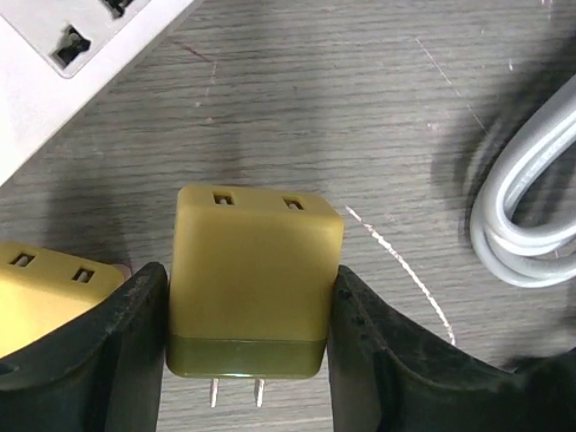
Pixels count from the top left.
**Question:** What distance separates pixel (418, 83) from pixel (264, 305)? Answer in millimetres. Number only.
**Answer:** 101

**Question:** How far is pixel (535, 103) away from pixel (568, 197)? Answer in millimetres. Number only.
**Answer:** 41

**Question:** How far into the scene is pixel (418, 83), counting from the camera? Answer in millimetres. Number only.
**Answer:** 178

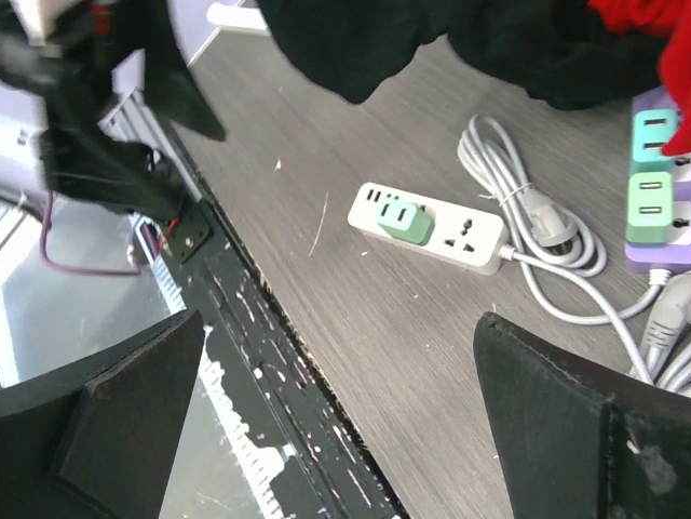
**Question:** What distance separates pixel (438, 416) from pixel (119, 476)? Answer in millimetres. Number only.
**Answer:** 359

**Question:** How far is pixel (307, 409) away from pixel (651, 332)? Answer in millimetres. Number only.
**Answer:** 319

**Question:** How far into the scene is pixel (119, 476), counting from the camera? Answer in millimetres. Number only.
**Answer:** 96

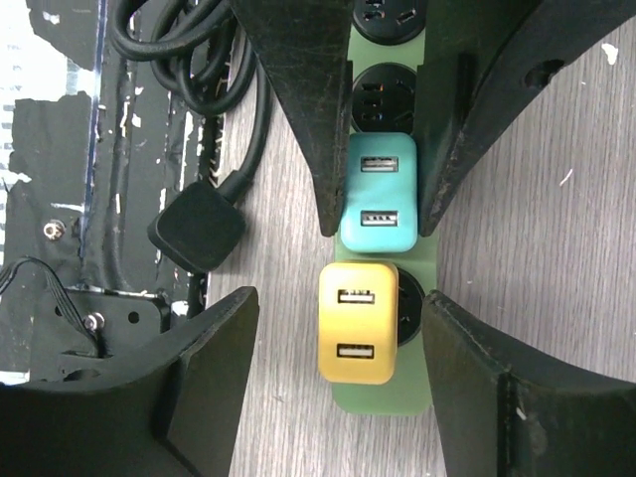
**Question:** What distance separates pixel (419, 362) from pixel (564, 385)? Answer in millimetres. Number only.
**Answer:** 124

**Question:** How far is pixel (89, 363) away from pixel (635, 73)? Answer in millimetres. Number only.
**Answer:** 309

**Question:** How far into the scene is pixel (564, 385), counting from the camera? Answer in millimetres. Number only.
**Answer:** 63

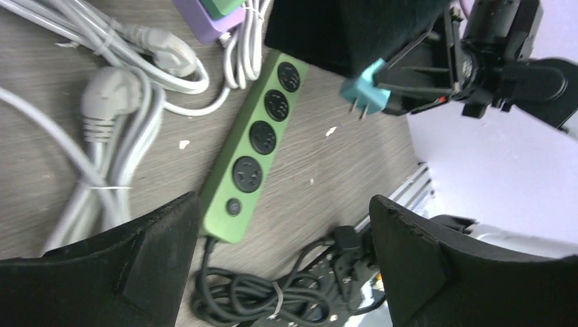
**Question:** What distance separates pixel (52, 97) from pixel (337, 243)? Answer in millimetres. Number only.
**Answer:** 339

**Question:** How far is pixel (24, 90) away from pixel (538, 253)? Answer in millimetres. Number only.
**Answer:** 483

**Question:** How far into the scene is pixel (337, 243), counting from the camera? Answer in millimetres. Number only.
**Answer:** 397

